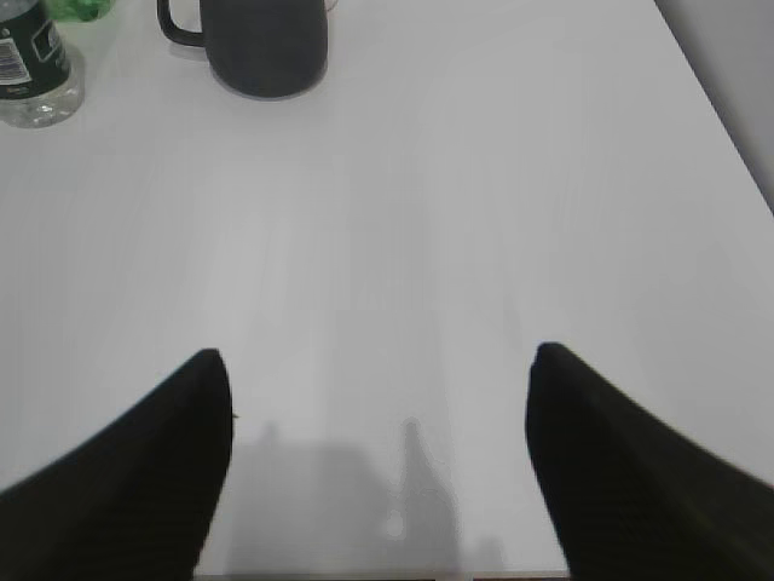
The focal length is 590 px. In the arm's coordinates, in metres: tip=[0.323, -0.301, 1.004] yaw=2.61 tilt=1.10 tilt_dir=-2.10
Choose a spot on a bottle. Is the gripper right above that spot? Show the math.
Bottle: at (41, 85)
Going straight down, the gripper lands at: (381, 576)
Gap right in the image ≈ -0.211 m
Gap up in the image ≈ 0.274 m
Image right, in the arm's axes = (cos(yaw), sin(yaw)) = (cos(2.61), sin(2.61)) = (-0.862, 0.507)
Image up, in the arm's axes = (-sin(yaw), cos(yaw)) = (-0.507, -0.862)
Move = gap right × image right + gap up × image up = -0.211 × (-0.862, 0.507) + 0.274 × (-0.507, -0.862) = (0.043, -0.343) m
New position = tip + move = (0.323, -0.301) + (0.043, -0.343) = (0.366, -0.644) m
Distance to move = √(0.043² + (-0.343)²) = 0.346 m
Lined up (within 0.02 m)? 0.346 ≥ 0.02, so no
